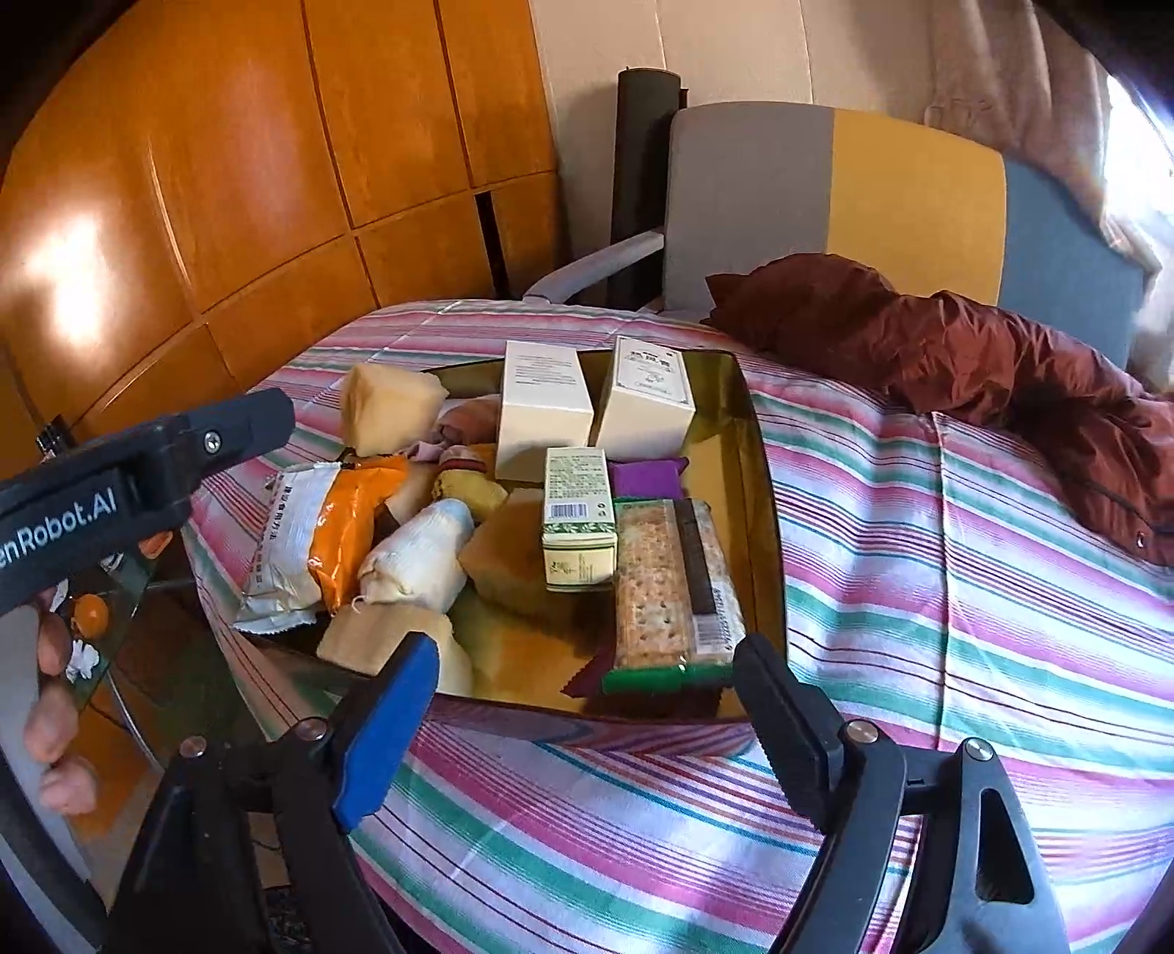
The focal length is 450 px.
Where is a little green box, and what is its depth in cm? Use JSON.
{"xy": [578, 525], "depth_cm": 18.4}
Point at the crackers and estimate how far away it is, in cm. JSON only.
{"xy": [665, 580], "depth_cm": 18.1}
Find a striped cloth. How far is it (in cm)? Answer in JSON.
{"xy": [918, 588], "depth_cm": 20.9}
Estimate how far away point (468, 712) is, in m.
0.16
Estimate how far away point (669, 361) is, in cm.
30.2
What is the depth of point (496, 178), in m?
1.00
